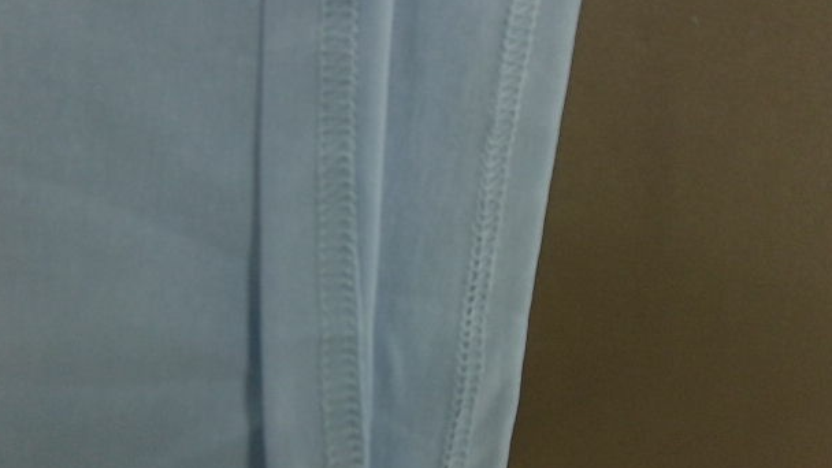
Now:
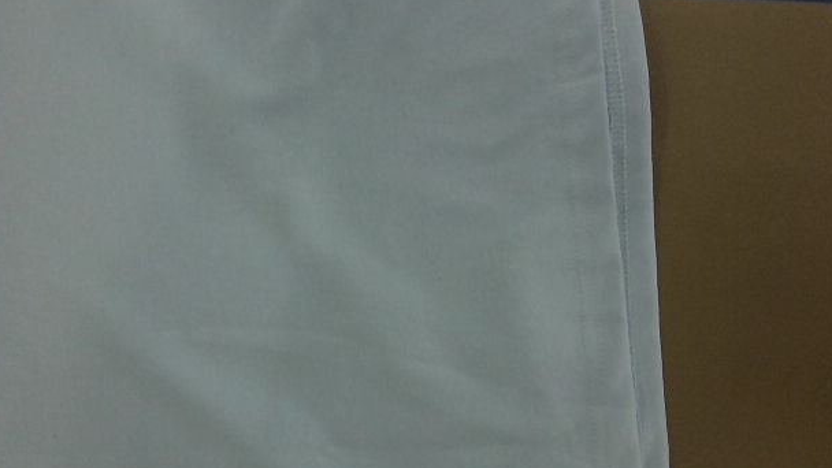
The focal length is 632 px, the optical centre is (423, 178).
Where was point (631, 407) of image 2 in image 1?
[474, 327]
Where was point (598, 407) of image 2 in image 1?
[416, 321]
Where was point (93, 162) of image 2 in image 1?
out of view
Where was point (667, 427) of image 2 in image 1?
[521, 368]
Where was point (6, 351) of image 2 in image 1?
out of view
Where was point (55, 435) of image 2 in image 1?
out of view
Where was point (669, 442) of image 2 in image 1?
[520, 395]
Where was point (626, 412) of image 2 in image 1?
[462, 336]
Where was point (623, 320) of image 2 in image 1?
[492, 168]
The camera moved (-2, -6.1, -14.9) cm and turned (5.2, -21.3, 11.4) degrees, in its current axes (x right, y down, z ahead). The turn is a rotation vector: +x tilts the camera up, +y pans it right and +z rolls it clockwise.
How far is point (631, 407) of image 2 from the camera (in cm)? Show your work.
Match in image 1: (474, 327)
Lens distortion: small
Without the rotation = (474, 327) rotated by (-5.2, 21.3, -11.4) degrees = (775, 370)
Disparity in x = 775 - 631 = 144 px
Pixels from centre = 775 - 423 = 352 px
Depth = (focal length × move right - pixels from centre × move ahead) / disparity = (632 × (-2) - 352 × (-14.9)) / 144 = (-1264 - (-5244.8)) / 144 = 3980.8 / 144 = 27.6 cm
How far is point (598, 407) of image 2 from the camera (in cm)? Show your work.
Match in image 1: (416, 321)
Lens distortion: small
Without the rotation = (416, 321) rotated by (-5.2, 21.3, -11.4) degrees = (702, 370)
Disparity in x = 702 - 598 = 104 px
Pixels from centre = 702 - 423 = 279 px
Depth = (focal length × move right - pixels from centre × move ahead) / disparity = (632 × (-2) - 279 × (-14.9)) / 104 = (-1264 - (-4157.1)) / 104 = 2893.1 / 104 = 27.8 cm
